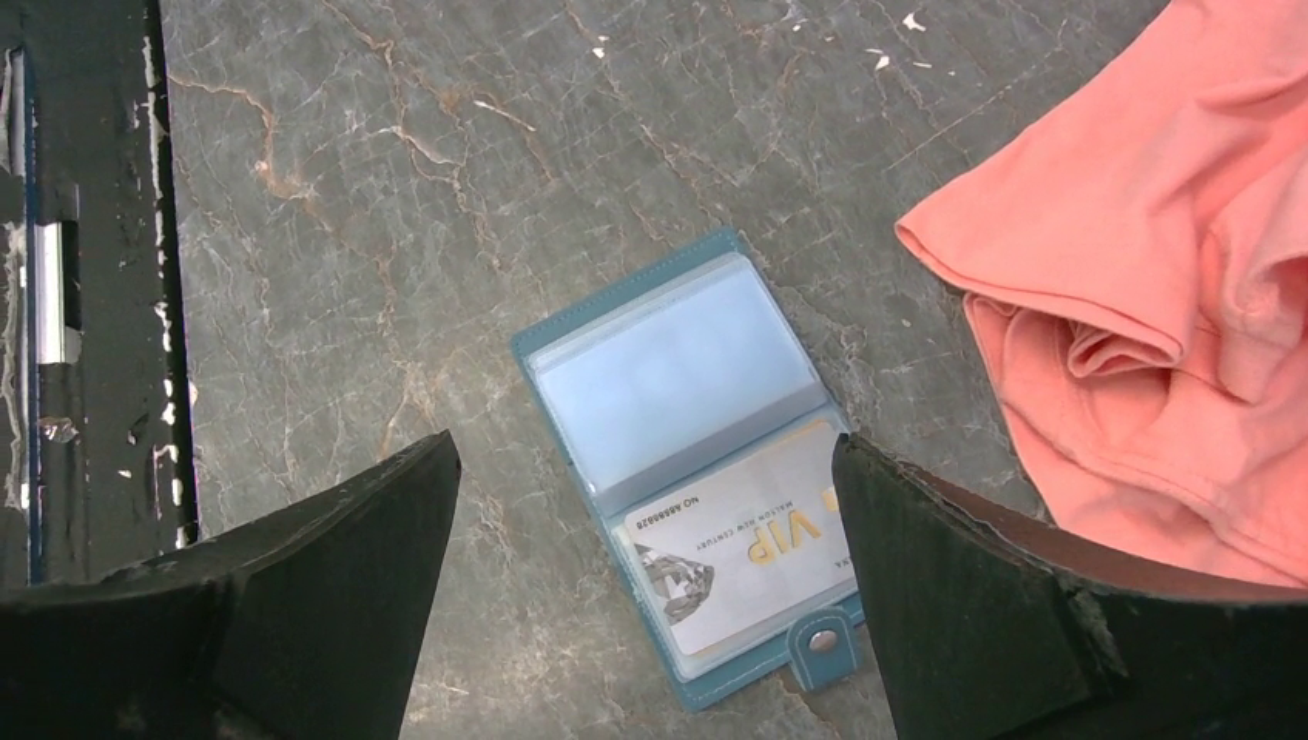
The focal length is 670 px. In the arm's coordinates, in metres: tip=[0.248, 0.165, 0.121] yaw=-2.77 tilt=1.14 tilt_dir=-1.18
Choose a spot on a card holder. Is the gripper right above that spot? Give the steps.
Card holder: pixel (684, 400)
Spot straight below the gripper: (659, 486)
Gap right in the image ≈ 0.009 m
Gap up in the image ≈ 0.032 m
Image right, in the arm's axes = (cos(yaw), sin(yaw)) = (cos(-2.77), sin(-2.77)) = (-0.932, -0.363)
Image up, in the arm's axes = (-sin(yaw), cos(yaw)) = (0.363, -0.932)
Move = gap right × image right + gap up × image up = 0.009 × (-0.932, -0.363) + 0.032 × (0.363, -0.932) = (0.003, -0.033) m
Goal = tip + move = (0.248, 0.165) + (0.003, -0.033) = (0.251, 0.132) m
Length of the move = √(0.003² + (-0.033)²) = 0.033 m
Lined up (within 0.02 m)? 0.033 ≥ 0.02, so no
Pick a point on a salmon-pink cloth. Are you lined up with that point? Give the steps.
Salmon-pink cloth: pixel (1119, 235)
Spot straight below the gripper: (659, 486)
Gap right in the image ≈ 0.160 m
Gap up in the image ≈ 0.081 m
Image right, in the arm's axes = (cos(yaw), sin(yaw)) = (cos(-2.77), sin(-2.77)) = (-0.932, -0.363)
Image up, in the arm's axes = (-sin(yaw), cos(yaw)) = (0.363, -0.932)
Move = gap right × image right + gap up × image up = 0.160 × (-0.932, -0.363) + 0.081 × (0.363, -0.932) = (-0.120, -0.134) m
Goal = tip + move = (0.248, 0.165) + (-0.120, -0.134) = (0.128, 0.031) m
Length of the move = √((-0.120)² + (-0.134)²) = 0.180 m
Lined up (within 0.02 m)? 0.180 ≥ 0.02, so no
